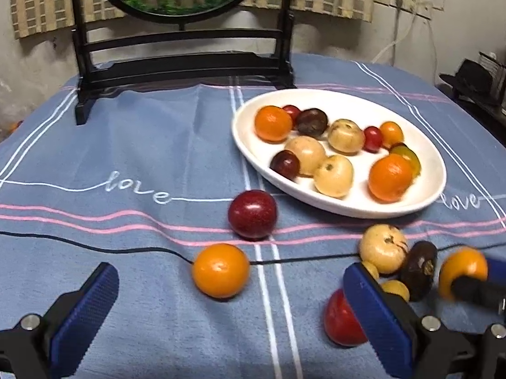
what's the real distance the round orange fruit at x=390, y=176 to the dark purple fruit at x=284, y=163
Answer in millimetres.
Roughly 100 mm.
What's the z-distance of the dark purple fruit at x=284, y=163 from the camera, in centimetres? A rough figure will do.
Roughly 25 cm.
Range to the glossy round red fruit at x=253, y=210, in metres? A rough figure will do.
Roughly 0.21 m.
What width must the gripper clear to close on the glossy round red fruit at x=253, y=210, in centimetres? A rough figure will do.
Roughly 4 cm.
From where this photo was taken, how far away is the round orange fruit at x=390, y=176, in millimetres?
Roughly 224 mm.
